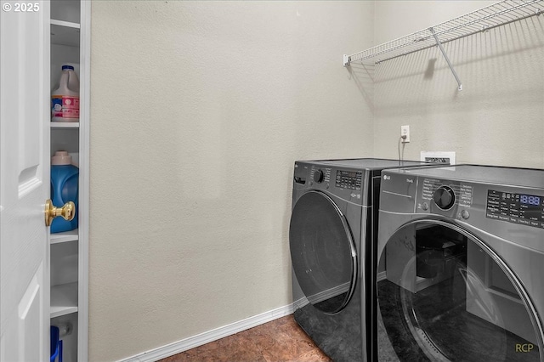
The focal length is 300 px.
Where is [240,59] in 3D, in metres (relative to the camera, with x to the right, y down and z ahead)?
(-0.18, -0.70, 1.75)

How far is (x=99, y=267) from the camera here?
4.71 ft

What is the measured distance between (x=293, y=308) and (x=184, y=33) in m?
1.76

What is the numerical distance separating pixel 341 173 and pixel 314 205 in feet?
0.87

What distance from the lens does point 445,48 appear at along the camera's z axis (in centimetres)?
179

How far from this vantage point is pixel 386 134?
2.20m

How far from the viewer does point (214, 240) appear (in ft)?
5.65

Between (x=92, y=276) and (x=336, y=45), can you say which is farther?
(x=336, y=45)

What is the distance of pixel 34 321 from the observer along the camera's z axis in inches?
26.4

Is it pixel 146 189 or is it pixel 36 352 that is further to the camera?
pixel 146 189

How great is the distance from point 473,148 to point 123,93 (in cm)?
185

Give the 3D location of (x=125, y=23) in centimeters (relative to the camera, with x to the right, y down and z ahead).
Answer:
(-70, -75, 144)

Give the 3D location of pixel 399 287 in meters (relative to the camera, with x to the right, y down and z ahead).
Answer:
(0.51, 0.42, 1.20)

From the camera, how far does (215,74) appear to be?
5.50ft

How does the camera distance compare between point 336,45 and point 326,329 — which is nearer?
point 326,329

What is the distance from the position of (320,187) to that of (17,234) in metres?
1.30

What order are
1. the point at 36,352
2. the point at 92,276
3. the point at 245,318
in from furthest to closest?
the point at 245,318, the point at 92,276, the point at 36,352

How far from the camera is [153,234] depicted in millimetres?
1558

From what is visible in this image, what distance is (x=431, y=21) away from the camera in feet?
6.00

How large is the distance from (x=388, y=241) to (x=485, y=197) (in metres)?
0.41

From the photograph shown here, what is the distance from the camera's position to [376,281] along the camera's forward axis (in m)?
1.28

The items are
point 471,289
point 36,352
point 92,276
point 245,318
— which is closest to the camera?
point 36,352

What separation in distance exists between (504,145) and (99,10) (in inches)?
81.5
